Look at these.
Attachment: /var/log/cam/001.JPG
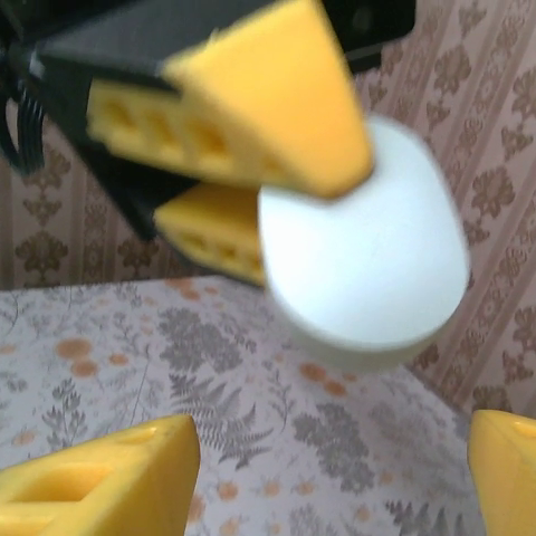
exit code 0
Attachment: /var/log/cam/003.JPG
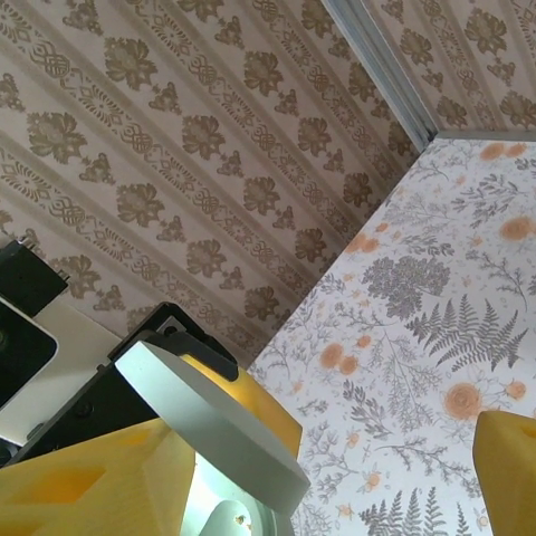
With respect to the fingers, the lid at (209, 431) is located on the left.
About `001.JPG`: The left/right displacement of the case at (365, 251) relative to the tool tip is 6 mm to the right.
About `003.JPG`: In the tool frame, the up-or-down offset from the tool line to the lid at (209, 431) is 7 mm up.
